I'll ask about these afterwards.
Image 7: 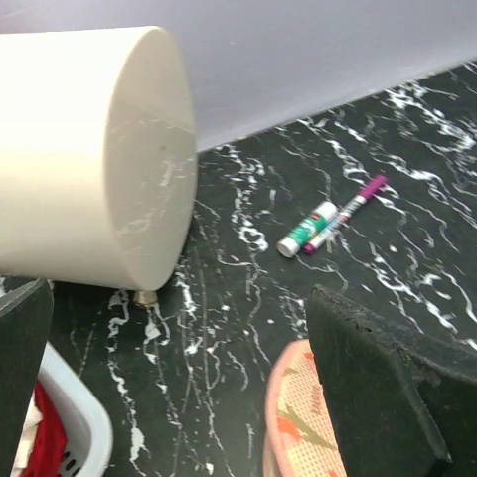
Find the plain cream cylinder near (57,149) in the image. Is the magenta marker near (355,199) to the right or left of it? right
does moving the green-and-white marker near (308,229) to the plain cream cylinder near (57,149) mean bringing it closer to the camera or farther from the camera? closer
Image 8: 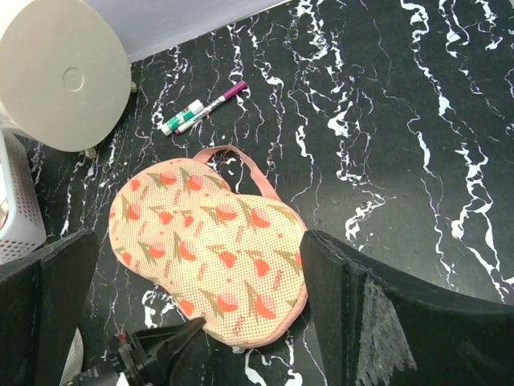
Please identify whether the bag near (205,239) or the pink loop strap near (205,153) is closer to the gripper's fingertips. bag
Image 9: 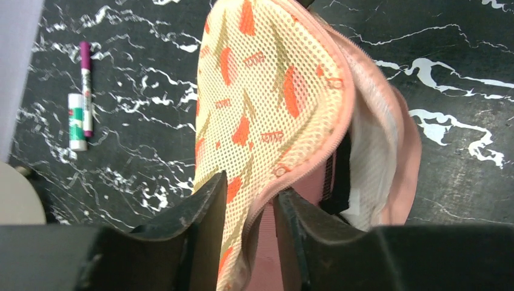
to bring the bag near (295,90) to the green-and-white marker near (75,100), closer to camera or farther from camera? farther
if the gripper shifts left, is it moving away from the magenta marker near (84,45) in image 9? No.
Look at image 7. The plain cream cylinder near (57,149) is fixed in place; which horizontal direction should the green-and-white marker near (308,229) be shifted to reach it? left
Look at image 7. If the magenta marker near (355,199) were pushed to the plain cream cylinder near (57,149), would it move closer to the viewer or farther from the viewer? closer
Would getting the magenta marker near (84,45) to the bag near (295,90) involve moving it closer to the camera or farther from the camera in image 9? closer
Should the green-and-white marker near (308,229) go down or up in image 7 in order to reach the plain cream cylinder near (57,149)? up
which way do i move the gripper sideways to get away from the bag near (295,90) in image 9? left
